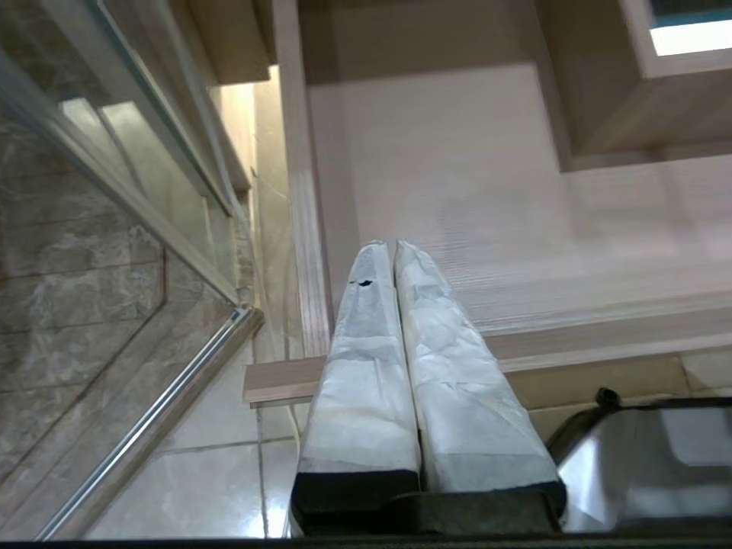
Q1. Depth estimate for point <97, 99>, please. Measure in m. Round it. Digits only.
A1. 0.31

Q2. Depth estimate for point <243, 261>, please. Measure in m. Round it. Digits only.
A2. 0.64

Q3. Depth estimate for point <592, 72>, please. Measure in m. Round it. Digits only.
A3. 0.41

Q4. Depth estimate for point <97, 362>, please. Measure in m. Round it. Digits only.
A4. 0.60

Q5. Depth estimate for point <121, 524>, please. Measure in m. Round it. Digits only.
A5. 0.56

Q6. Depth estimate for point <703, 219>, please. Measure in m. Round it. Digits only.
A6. 0.45

